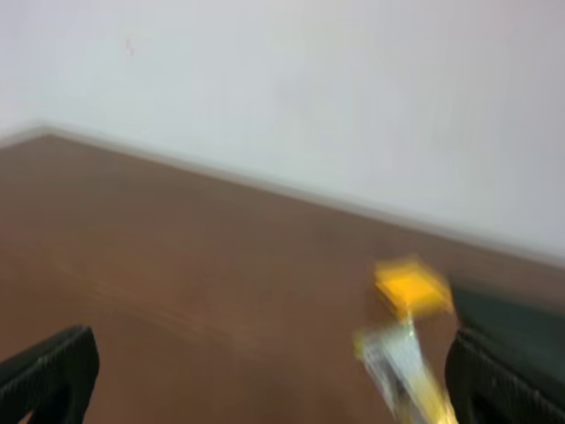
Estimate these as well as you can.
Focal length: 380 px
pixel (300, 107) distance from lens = 61.4 centimetres
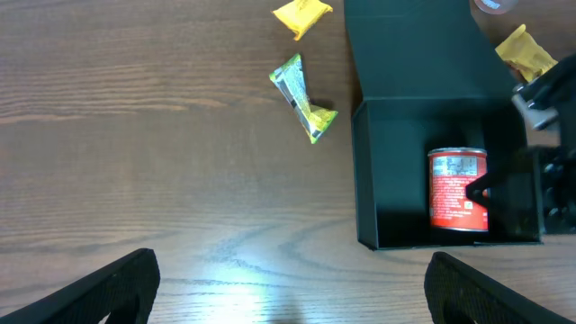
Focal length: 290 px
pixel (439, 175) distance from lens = 37.6 centimetres
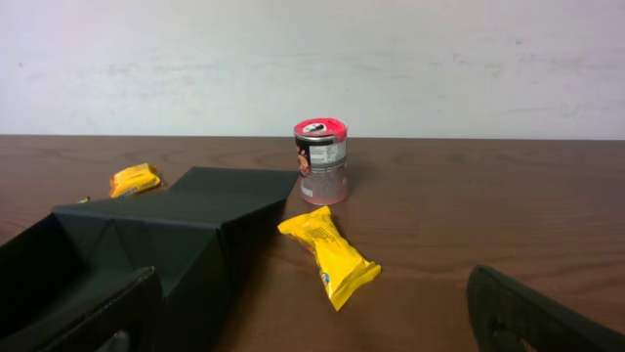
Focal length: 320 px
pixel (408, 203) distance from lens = 41.8 centimetres
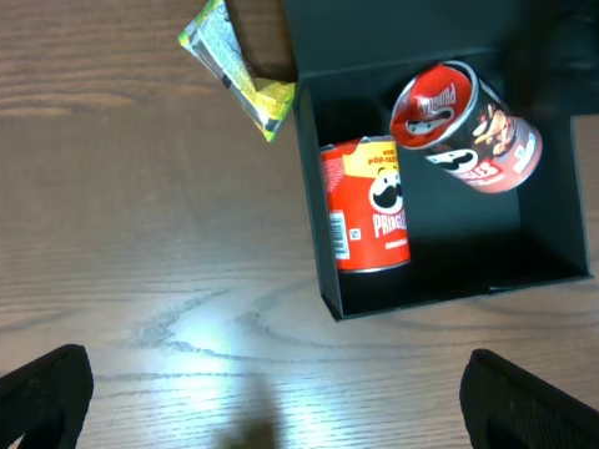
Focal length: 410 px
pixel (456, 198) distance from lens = 38.8 centimetres
